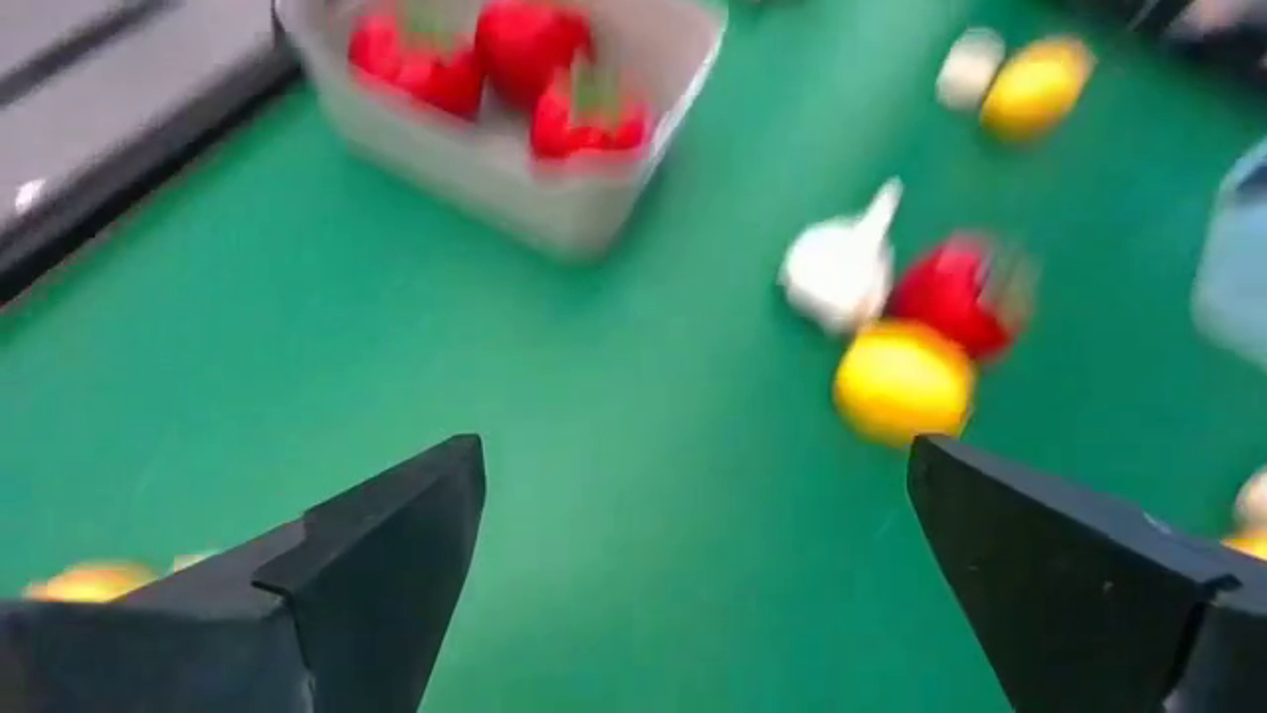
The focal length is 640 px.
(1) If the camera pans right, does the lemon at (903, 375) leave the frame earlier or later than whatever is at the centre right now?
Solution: later
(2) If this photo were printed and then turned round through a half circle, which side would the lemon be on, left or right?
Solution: left
